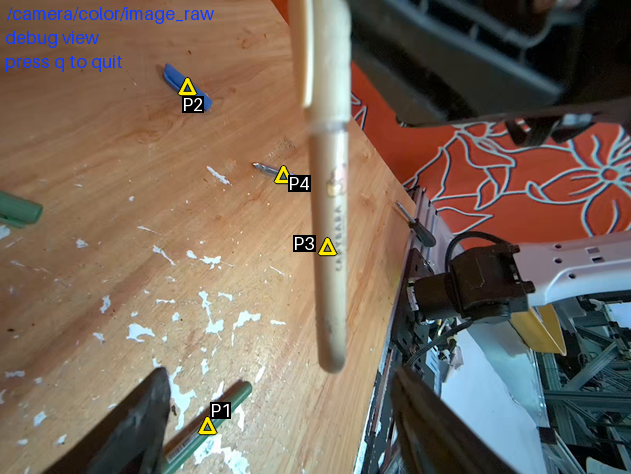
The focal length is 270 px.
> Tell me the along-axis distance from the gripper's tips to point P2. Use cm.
26.7
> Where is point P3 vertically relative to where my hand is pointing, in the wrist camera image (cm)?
4.8 up
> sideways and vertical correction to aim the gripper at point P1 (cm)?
5.2 to the left, 11.8 down
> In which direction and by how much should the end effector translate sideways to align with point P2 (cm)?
9.9 to the left
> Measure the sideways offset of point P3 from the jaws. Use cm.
1.5 to the right
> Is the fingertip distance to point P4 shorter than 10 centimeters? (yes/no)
no
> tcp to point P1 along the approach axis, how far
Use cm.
5.2
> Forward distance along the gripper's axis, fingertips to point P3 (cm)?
0.7
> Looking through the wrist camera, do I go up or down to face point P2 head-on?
up
